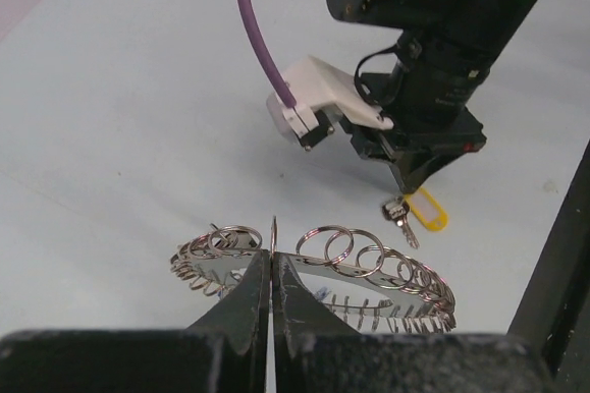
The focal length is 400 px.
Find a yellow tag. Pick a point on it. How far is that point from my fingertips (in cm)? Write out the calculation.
Where the fingertips would meet: pixel (270, 261), depth ≈ 14.9 cm
Yellow tag: pixel (425, 206), depth ≈ 38.3 cm
Ahead = object depth - fingertip depth = 38.3 - 14.9 = 23.4 cm
Right of the fingertips ≈ 14.6 cm
Down from the fingertips ≈ -2.5 cm
Total distance = √(ahead² + right² + down²) = √(23.4² + 14.6² + (-2.5)²) = 27.7 cm
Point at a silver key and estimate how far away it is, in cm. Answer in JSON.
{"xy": [395, 210], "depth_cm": 38.5}
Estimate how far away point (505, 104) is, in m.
0.411
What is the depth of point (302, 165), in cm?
41.7
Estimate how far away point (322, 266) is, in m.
0.171
